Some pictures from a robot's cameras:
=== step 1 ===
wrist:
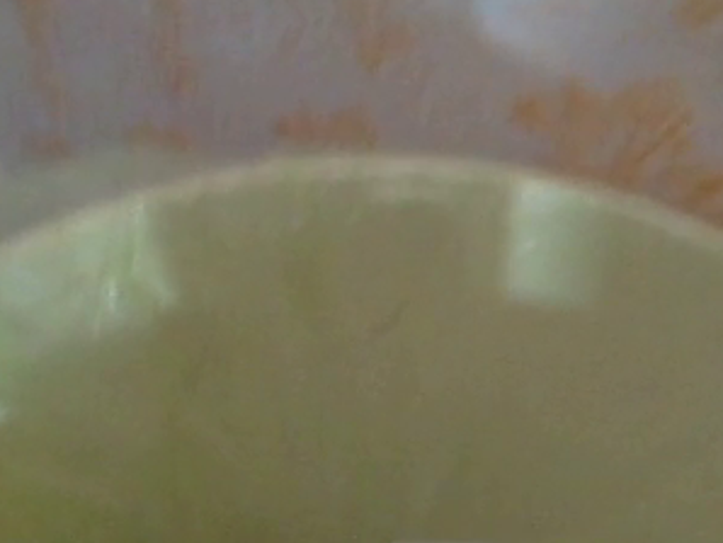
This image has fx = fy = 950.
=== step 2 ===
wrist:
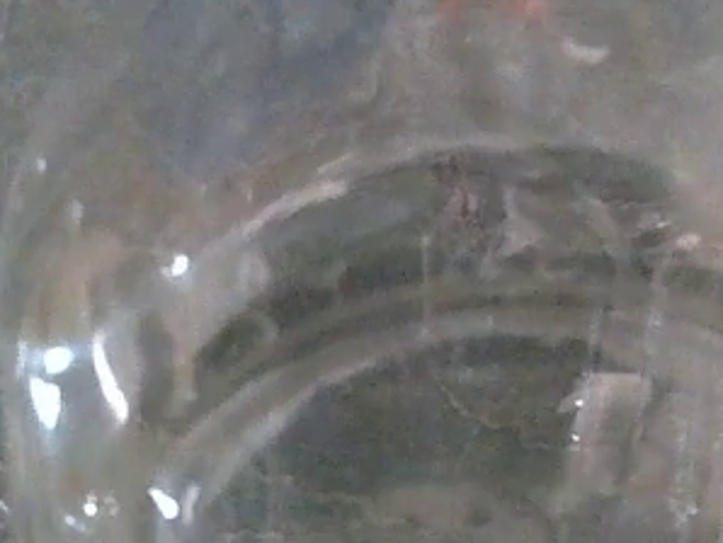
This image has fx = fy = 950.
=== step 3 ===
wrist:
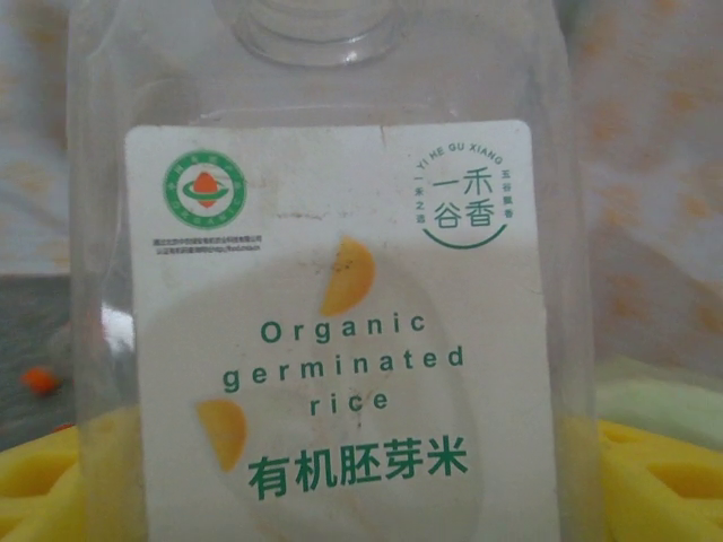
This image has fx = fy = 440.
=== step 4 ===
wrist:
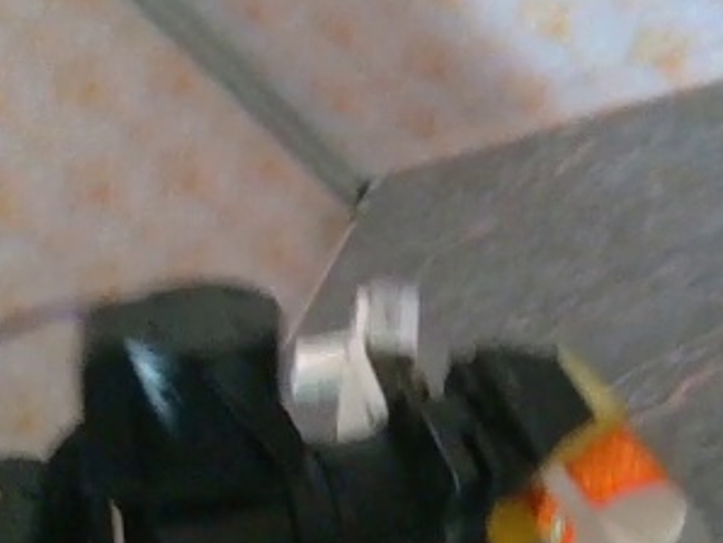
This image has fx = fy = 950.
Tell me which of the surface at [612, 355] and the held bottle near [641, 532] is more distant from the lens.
Of the surface at [612, 355] and the held bottle near [641, 532], the more remote from the camera is the surface at [612, 355].
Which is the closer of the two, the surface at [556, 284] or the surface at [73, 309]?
Comparing the surface at [556, 284] with the surface at [73, 309], the nearer to the camera is the surface at [556, 284].
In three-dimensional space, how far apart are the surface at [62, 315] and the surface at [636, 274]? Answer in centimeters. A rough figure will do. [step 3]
A straight line from the surface at [62, 315] to the surface at [636, 274] would be 70 cm long.
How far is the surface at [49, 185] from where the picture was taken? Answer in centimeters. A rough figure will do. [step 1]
The distance from the camera to the surface at [49, 185] is 18 cm.
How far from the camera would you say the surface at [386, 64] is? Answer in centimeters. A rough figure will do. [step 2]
The camera is separated from the surface at [386, 64] by 9 cm.
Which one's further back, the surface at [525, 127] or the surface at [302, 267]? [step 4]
In terms of distance to the camera, between the surface at [525, 127] and the surface at [302, 267] the larger belongs to the surface at [302, 267].
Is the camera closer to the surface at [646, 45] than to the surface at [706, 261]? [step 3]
no
